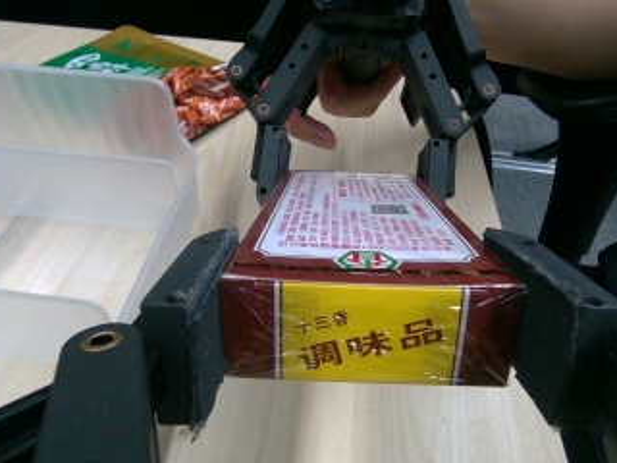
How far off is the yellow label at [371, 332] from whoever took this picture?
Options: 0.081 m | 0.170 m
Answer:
0.081 m
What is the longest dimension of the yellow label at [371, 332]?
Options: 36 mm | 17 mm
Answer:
36 mm
